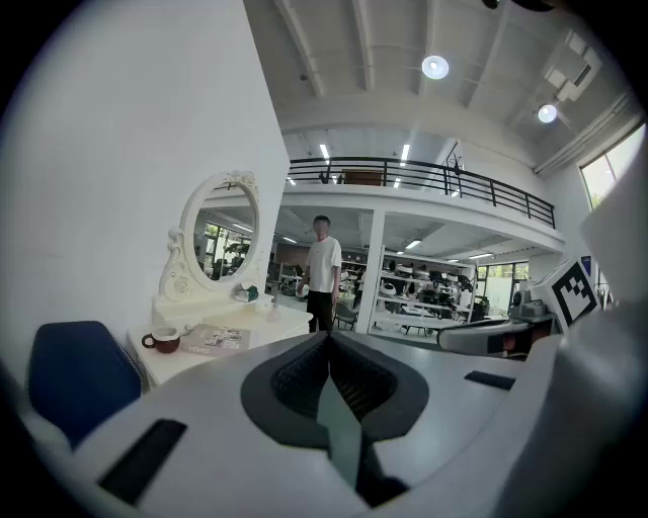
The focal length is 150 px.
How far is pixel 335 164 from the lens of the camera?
3.400m

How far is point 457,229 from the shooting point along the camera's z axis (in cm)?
299.3

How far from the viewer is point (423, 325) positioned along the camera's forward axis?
2410mm

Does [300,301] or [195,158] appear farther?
[300,301]

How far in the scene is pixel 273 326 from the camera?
761 mm

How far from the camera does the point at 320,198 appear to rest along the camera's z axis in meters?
2.959

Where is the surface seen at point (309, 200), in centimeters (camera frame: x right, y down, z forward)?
(-31.8, -121.3, 302.6)

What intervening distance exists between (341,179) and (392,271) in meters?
2.263

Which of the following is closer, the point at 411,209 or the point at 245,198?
the point at 245,198

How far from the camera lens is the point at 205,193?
561 mm

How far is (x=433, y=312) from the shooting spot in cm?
299.5

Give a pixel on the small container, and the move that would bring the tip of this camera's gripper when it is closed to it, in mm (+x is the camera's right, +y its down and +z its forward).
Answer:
(275, 314), offset (-293, 268, 730)

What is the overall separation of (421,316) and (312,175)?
4.061m

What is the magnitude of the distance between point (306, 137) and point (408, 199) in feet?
15.186

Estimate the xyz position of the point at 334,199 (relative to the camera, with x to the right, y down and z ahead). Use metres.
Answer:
(0.195, -1.174, 2.878)

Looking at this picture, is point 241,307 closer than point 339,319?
Yes

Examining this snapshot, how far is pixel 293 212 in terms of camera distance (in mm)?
4157

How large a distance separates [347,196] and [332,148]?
12.583 feet
